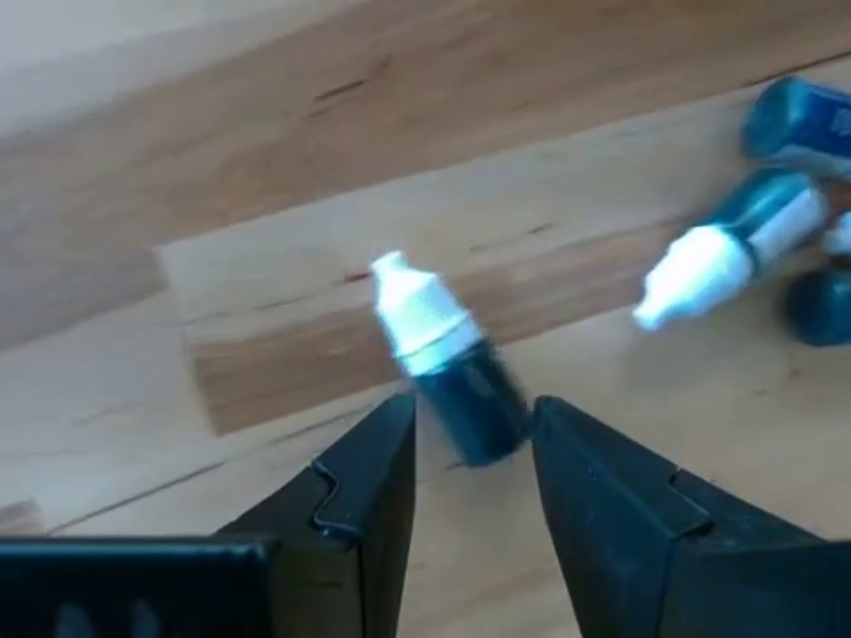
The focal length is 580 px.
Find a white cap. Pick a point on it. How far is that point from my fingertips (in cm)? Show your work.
Where the fingertips would meet: at (484, 423), depth ≈ 11.0 cm
White cap: at (424, 316), depth ≈ 12.2 cm
Ahead = object depth - fingertip depth = 12.2 - 11.0 = 1.2 cm
Right of the fingertips ≈ -1.2 cm
Down from the fingertips ≈ -2.1 cm
Straight-line distance = √(ahead² + right² + down²) = √(1.2² + (-1.2)² + (-2.1)²) = 2.7 cm
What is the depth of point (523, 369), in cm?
13.7
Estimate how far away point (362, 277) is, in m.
0.13
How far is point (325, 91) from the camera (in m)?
0.13
